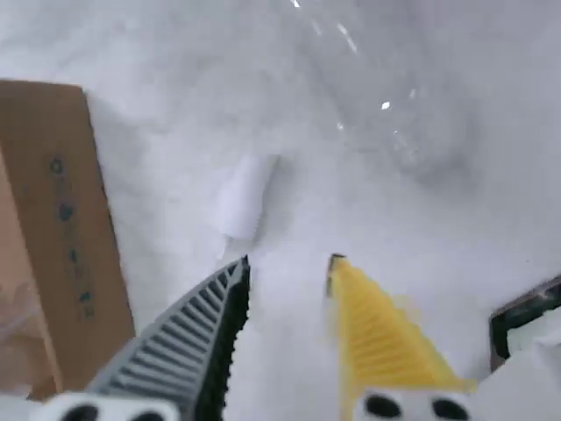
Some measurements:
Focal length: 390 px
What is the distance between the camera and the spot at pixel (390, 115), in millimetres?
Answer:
About 168 millimetres.
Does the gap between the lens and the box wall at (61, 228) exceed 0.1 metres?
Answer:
Yes.
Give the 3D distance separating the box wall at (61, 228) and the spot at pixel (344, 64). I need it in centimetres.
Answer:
About 14.9 centimetres.
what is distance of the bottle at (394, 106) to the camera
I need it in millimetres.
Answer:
About 167 millimetres.
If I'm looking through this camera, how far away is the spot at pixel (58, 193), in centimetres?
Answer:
About 18.7 centimetres.
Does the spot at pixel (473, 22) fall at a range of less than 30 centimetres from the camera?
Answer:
Yes.
